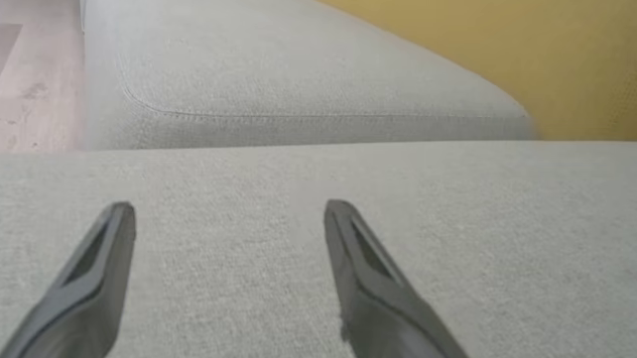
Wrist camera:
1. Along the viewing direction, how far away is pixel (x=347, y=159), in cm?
About 33.7 cm
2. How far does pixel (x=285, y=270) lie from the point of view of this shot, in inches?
About 7.8 in
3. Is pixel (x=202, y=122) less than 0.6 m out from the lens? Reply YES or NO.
YES
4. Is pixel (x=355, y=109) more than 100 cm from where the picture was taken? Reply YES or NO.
NO
